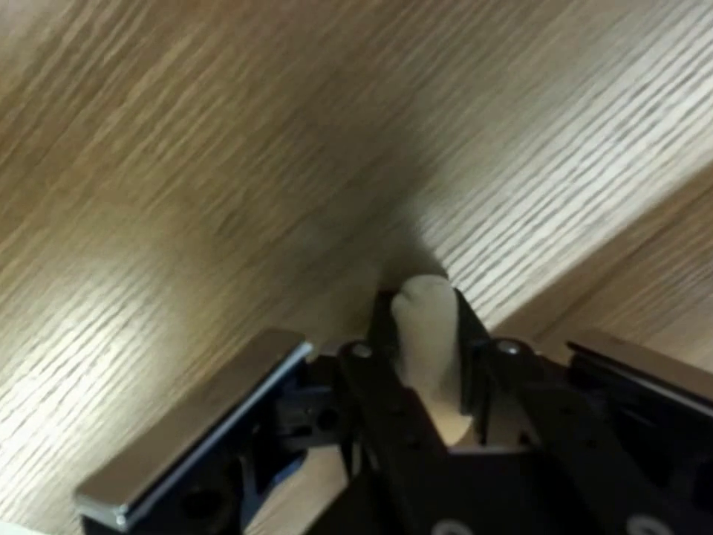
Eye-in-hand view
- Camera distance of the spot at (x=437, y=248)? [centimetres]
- Roughly 16.8 centimetres from the viewpoint.
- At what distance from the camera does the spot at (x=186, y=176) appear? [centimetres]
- Looks like 14.2 centimetres.
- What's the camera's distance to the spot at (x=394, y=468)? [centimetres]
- It's about 8.3 centimetres away.
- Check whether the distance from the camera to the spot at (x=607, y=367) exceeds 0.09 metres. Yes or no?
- yes
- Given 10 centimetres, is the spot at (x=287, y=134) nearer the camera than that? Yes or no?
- no
